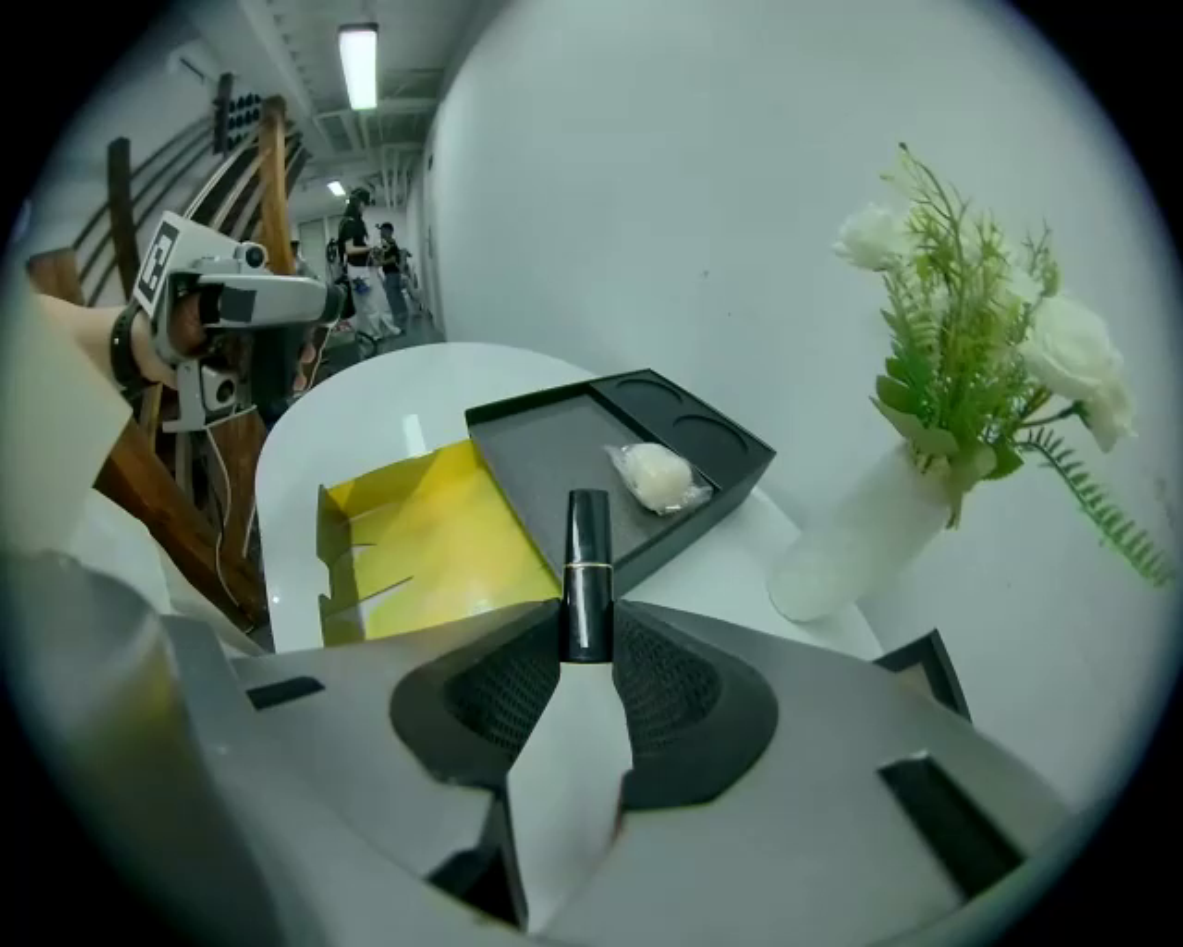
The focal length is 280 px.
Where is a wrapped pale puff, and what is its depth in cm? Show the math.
Location: (657, 476)
Endpoints: (634, 495), (678, 455)
Apparent size = sqrt((678 - 634)^2 + (495 - 455)^2) = 59 px
Real size ≈ 4.2 cm
Distance from the camera = focal length * real size / apparent size = 280 * 4.2 / 59 = 19.9 cm
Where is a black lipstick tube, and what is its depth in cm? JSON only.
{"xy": [586, 563], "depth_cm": 11.9}
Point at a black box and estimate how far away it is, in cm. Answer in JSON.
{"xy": [557, 446], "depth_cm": 25.3}
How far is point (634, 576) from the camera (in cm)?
19.9
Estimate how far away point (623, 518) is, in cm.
20.1
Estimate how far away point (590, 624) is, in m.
0.109
